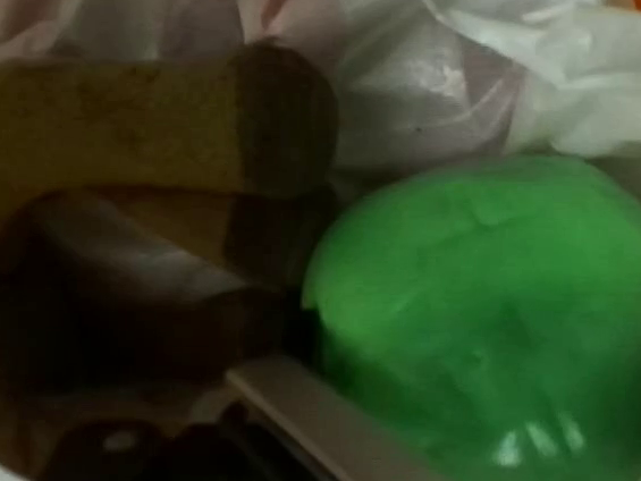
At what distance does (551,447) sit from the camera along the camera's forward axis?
0.132 metres

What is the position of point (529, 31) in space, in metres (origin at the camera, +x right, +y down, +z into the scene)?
(0.036, -0.036, 0.143)

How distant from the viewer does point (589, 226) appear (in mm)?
141

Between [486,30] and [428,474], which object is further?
[486,30]

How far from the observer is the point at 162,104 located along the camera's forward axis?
15.4cm

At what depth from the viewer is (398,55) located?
17.4 cm

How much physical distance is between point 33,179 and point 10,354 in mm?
47

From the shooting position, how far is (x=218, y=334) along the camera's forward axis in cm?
20.2

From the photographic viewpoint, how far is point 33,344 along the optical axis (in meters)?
0.194

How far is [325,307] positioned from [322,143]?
1.36 inches

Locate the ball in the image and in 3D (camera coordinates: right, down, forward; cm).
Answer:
(503, 310), at (3.0, 1.2, 13.6)

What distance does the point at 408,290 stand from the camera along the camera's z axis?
14.0 centimetres

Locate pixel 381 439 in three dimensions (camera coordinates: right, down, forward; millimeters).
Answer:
(8, 25, 103)

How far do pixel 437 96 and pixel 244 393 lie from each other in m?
0.085

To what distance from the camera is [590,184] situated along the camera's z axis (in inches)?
5.85

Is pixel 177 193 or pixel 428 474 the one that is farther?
pixel 177 193

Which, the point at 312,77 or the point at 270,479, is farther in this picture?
the point at 312,77
